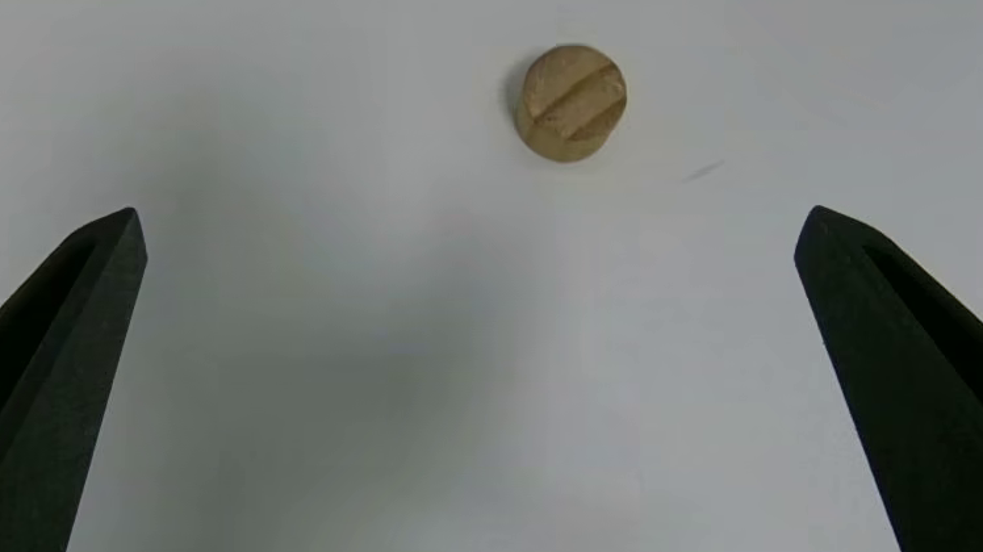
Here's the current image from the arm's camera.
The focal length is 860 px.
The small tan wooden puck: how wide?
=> My estimate is 3.1 cm.
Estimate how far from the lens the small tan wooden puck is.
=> Estimated at 25.5 cm.
